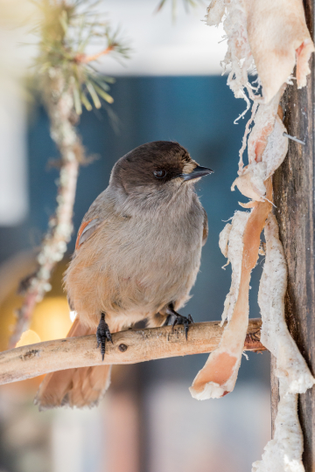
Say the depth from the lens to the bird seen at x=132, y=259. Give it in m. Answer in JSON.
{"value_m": 0.381}
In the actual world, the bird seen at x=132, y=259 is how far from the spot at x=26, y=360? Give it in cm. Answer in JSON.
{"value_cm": 8.3}
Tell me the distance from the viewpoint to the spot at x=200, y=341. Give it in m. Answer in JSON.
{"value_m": 0.354}
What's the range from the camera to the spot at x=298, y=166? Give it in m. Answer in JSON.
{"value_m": 0.279}
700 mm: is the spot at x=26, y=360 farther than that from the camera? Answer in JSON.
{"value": false}
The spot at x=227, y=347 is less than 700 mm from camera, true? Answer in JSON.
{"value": true}
